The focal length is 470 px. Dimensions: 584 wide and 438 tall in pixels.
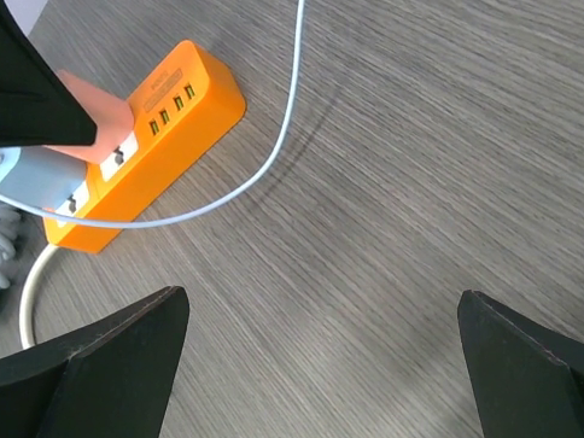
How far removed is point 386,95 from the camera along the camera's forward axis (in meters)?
0.237

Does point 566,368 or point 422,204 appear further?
point 422,204

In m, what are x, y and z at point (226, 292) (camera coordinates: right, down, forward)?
(-0.036, 0.041, 0.267)

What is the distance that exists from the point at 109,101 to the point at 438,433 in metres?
0.251

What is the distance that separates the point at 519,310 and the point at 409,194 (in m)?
0.071

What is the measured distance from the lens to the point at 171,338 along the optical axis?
0.452ft

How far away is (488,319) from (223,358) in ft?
0.566

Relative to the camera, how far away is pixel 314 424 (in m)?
0.217

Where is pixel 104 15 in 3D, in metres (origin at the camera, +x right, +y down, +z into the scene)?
(-0.154, -0.167, 0.409)

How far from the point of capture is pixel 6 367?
0.084m

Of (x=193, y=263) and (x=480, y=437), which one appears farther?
(x=193, y=263)

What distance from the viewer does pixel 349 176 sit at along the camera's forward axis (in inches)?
9.38

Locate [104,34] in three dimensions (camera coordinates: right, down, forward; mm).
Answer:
(-151, -149, 401)

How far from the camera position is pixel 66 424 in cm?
8.4

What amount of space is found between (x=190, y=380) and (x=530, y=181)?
0.205 meters

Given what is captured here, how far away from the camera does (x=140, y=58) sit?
1.198 feet

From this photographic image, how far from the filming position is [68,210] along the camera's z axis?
315 mm

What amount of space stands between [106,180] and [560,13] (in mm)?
258

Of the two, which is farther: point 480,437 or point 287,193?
point 287,193

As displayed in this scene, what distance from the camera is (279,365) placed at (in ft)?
0.774

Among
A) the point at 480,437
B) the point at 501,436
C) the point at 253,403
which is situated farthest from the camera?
the point at 253,403

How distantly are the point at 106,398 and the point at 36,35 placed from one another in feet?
1.547

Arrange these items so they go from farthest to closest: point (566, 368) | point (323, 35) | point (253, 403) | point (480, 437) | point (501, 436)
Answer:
point (323, 35) → point (253, 403) → point (480, 437) → point (501, 436) → point (566, 368)
